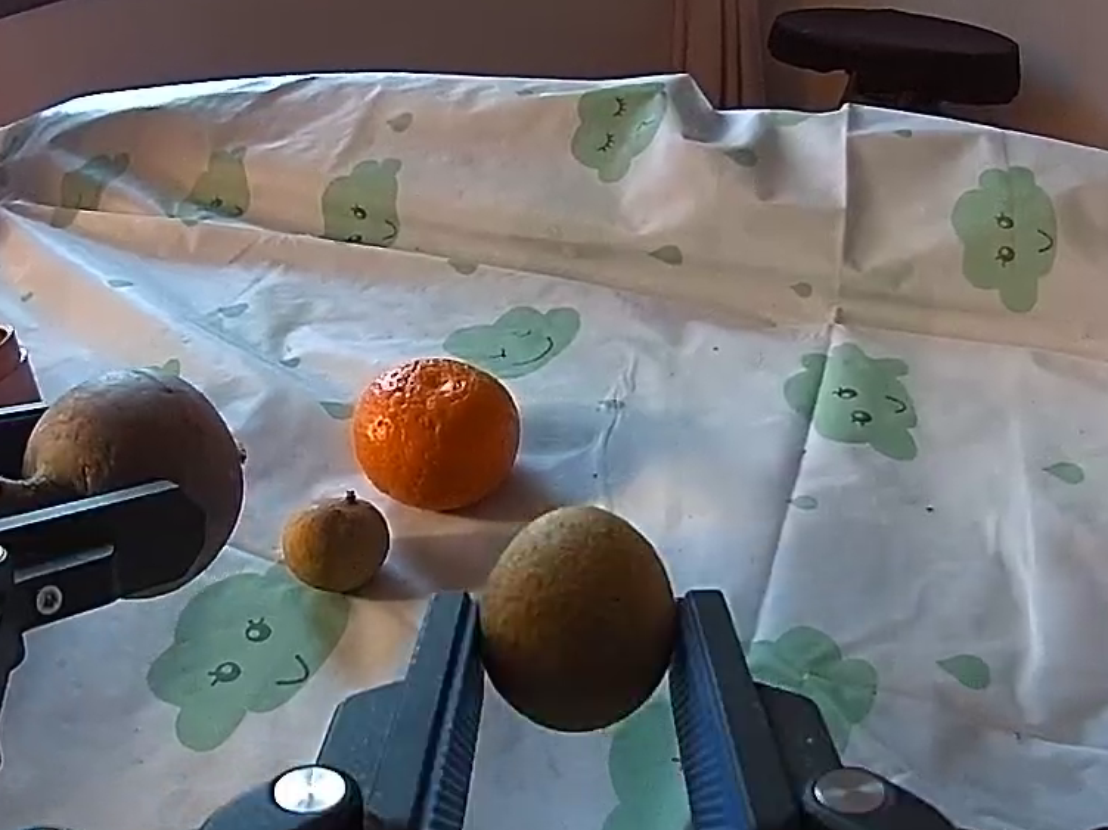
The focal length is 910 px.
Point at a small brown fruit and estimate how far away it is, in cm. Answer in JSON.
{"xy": [577, 600], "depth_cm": 10.7}
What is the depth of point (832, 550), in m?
0.22
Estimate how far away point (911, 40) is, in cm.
182.5
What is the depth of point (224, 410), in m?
0.29
